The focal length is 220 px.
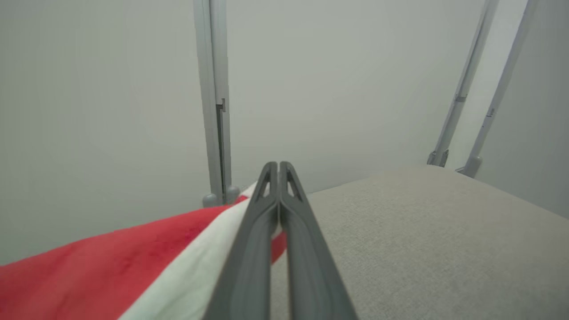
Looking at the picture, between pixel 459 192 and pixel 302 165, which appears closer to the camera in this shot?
pixel 459 192

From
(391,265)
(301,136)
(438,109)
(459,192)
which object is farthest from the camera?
(438,109)

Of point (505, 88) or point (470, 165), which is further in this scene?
point (470, 165)

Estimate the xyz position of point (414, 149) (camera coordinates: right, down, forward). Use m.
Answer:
(0.571, -0.023, 0.945)

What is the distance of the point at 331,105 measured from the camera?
0.680 metres

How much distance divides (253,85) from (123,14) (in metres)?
0.288

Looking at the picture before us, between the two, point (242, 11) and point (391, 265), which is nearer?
point (391, 265)

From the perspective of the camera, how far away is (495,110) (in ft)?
2.746

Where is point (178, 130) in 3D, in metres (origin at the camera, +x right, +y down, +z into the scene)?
(-0.247, -0.057, 0.508)

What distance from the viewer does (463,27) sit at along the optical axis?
2.443ft

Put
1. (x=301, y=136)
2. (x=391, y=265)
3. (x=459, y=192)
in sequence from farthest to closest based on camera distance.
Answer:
(x=301, y=136) > (x=459, y=192) > (x=391, y=265)

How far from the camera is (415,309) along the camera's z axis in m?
0.223

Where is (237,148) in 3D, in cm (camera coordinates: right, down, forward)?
(-13.0, -1.6, 61.3)

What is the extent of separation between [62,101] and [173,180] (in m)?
0.269

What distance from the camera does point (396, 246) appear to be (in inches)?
11.79

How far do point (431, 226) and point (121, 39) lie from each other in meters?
0.635

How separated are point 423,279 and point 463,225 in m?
0.163

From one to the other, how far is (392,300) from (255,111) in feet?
1.609

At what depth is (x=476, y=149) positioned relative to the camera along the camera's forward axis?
3.037 ft

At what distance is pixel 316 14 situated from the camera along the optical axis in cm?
54.4

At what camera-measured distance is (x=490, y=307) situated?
0.226m

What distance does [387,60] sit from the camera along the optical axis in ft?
2.261

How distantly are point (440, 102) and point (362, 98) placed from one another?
41.6cm
